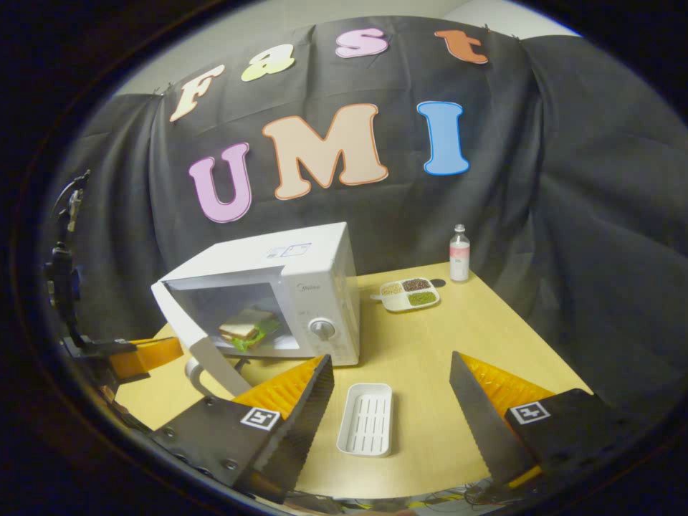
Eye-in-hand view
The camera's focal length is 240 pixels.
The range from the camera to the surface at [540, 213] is sixty-one centimetres.
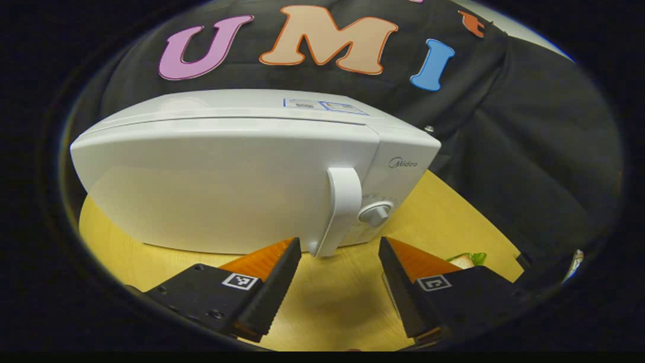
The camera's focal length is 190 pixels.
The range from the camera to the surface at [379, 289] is twenty-three centimetres.
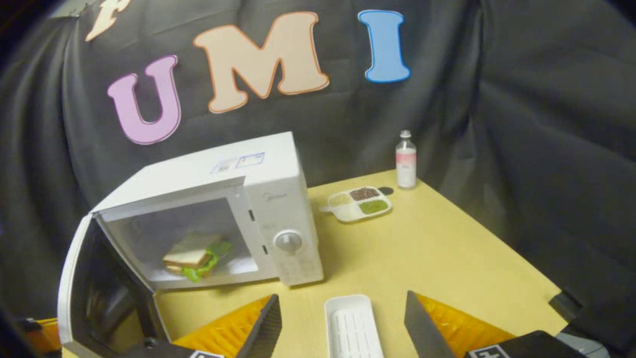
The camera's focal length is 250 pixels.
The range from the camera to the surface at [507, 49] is fifty-three centimetres.
